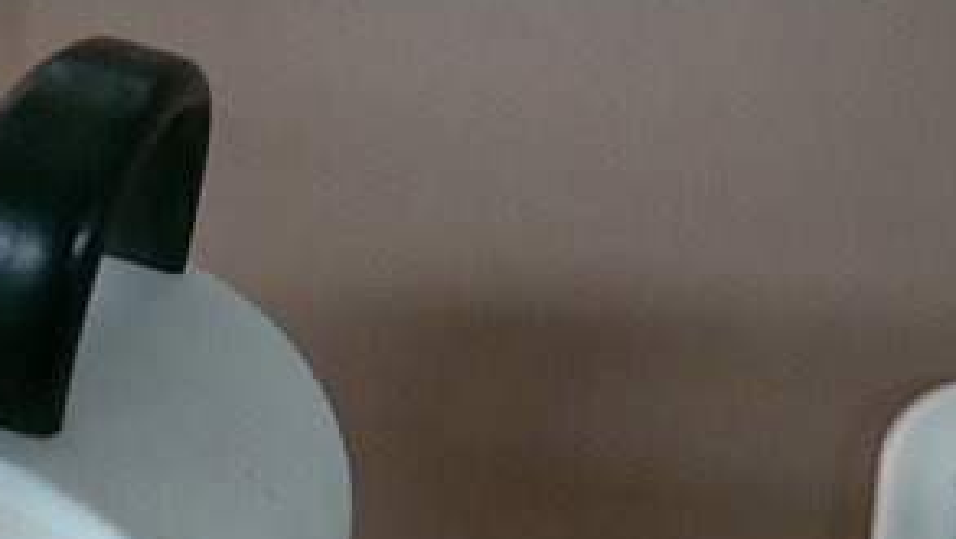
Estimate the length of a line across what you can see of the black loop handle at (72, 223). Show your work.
Physical size ~ 4.5 cm
Edge pixels: (10, 430), (128, 43)
Apparent size = sqrt((128 - 10)**2 + (430 - 43)**2) = 405 px
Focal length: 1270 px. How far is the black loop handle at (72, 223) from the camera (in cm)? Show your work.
Depth = focal length * physical size / apparent size = 1270 * 4.5 / 405 = 14.1 cm
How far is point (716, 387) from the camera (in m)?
0.460
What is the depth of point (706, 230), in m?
0.455
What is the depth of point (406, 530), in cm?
48.2
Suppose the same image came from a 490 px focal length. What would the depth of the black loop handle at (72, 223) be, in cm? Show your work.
Depth = focal length * physical size / apparent size = 490 * 4.5 / 405 = 5.4 cm
